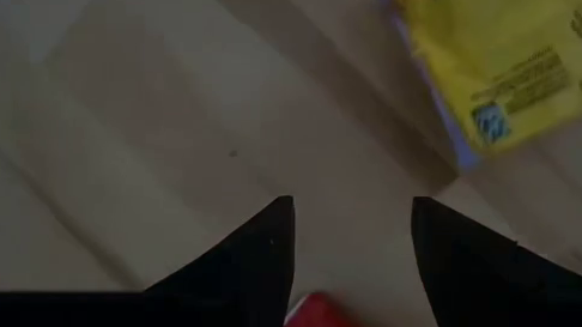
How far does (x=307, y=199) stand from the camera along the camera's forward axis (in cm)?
15.5

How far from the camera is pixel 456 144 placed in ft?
0.43

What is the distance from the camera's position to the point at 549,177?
0.13 metres

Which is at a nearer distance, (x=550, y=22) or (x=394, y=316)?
(x=550, y=22)

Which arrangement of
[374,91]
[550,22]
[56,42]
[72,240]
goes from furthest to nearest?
1. [72,240]
2. [56,42]
3. [374,91]
4. [550,22]

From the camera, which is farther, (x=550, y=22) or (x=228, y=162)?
(x=228, y=162)

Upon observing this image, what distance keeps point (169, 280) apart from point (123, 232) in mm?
128

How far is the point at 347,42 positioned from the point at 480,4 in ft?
0.15

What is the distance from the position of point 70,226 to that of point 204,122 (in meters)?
0.08

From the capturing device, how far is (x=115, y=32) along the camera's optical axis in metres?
0.16

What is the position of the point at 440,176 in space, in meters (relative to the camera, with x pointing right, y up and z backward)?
(0.055, -0.005, -0.141)

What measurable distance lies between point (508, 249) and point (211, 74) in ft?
0.39

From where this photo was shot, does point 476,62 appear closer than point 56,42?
Yes

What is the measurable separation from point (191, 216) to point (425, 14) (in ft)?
0.40

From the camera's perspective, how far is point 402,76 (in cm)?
13.6

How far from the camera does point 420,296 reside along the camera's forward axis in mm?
154

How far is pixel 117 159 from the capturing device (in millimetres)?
171

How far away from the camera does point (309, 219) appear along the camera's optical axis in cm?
15.7

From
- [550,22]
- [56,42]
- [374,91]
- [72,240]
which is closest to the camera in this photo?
[550,22]

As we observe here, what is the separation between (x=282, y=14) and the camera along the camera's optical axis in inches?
5.53

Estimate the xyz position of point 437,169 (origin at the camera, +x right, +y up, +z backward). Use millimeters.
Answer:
(54, -2, -141)

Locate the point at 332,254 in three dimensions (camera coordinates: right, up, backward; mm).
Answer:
(17, -37, -158)

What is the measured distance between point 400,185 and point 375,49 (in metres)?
0.05
